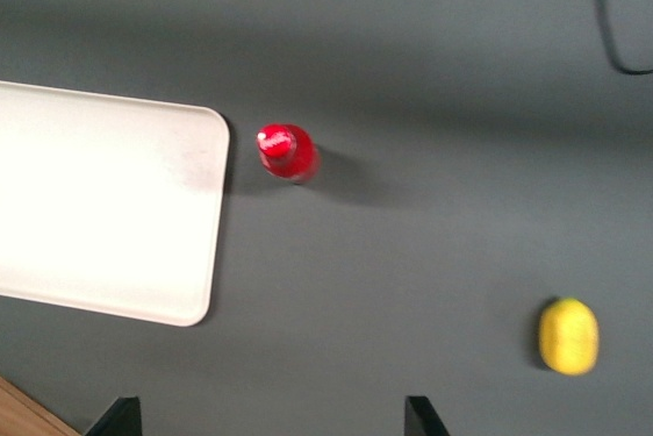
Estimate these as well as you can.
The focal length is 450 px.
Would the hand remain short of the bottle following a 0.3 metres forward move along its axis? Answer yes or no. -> no
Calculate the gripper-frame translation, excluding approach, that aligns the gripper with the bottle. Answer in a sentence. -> Relative to where the gripper currently aims, the bottle lies 0.001 metres right and 0.104 metres up.
